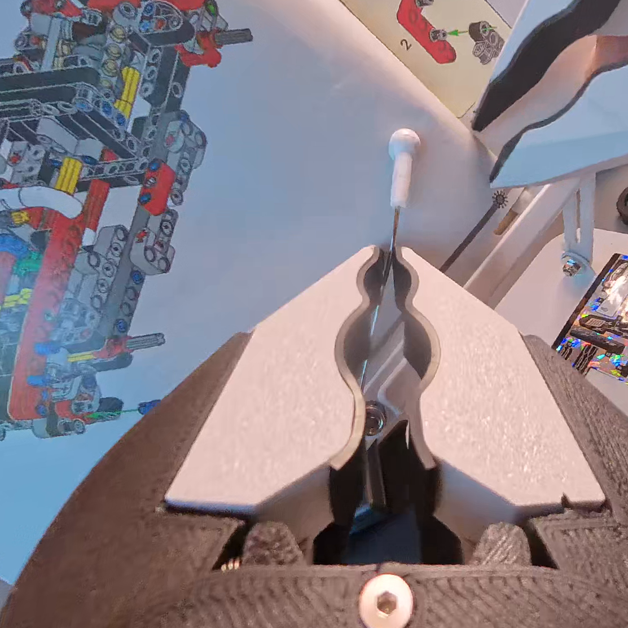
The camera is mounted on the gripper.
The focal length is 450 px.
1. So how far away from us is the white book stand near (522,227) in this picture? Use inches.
5.9 inches
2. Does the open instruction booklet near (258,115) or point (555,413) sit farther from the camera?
the open instruction booklet near (258,115)
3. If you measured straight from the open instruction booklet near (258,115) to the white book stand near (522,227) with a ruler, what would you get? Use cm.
9.5 centimeters
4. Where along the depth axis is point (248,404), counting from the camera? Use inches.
3.3 inches
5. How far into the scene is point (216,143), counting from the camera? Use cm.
14.5 centimeters
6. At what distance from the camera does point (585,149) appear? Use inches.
4.2 inches
